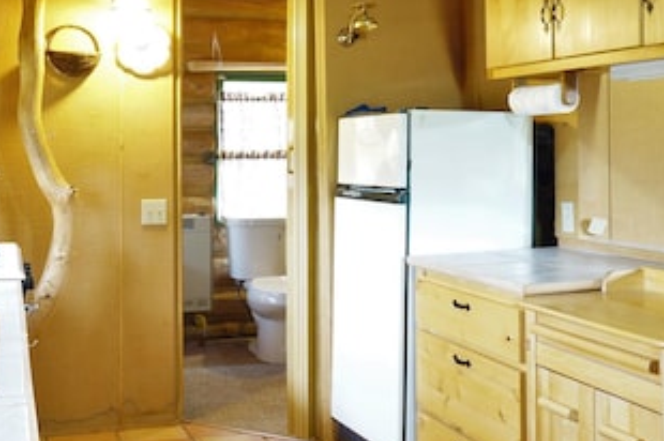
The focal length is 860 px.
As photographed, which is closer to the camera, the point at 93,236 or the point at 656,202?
the point at 656,202

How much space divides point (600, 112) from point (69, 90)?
2.36m

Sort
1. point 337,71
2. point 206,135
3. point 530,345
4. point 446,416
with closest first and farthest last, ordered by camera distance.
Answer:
point 530,345 < point 446,416 < point 337,71 < point 206,135

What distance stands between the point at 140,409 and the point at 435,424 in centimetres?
163

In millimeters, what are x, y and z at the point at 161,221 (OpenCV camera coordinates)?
(-826, 2, 4172)

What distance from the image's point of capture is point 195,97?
225 inches

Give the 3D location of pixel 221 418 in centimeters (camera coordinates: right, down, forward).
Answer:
(-55, 98, 440)

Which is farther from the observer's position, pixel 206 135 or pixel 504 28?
pixel 206 135

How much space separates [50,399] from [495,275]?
2.29 m

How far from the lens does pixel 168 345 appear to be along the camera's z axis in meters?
4.23

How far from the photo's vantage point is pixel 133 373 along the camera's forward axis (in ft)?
13.7

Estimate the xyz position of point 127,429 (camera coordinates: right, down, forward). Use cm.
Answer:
(-98, 98, 418)

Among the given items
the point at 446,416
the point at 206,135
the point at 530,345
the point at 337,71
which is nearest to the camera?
the point at 530,345

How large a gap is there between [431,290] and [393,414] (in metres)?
0.57

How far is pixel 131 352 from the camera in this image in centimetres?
418

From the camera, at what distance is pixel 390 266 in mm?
3456

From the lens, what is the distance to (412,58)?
157 inches

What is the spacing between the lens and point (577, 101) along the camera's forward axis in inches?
129

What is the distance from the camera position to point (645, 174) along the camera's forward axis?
3.11 metres

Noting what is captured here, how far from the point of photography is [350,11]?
12.8 feet

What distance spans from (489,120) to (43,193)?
201 centimetres

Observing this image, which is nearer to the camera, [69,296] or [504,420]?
[504,420]

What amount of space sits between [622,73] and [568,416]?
1144mm
